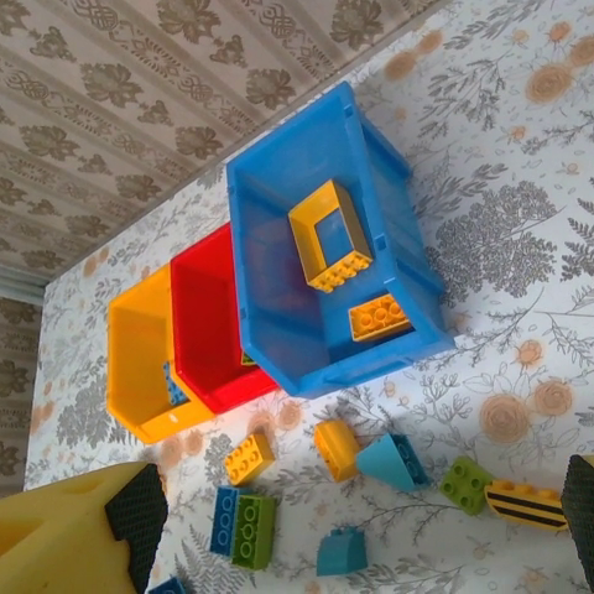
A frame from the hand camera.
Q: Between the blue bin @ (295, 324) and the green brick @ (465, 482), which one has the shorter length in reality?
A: the green brick
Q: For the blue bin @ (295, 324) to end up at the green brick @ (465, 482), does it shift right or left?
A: right
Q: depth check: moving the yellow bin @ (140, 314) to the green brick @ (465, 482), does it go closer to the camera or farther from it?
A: closer
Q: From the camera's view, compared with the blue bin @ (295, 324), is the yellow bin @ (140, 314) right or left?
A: left
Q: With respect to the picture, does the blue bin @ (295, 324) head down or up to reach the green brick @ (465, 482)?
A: down
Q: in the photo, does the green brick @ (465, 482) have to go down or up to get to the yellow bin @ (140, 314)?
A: up
